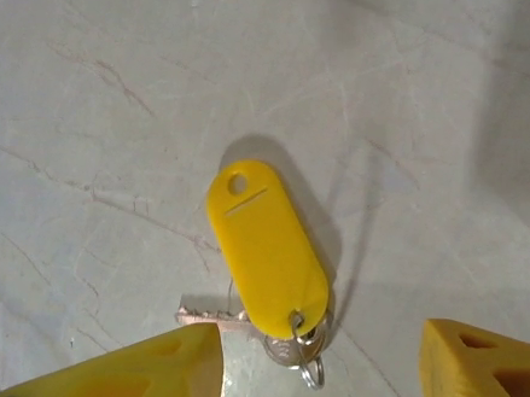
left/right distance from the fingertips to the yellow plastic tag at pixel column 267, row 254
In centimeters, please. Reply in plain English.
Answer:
Measured left/right from the fingertips, the yellow plastic tag at pixel column 267, row 254 sits 1.3cm to the left.
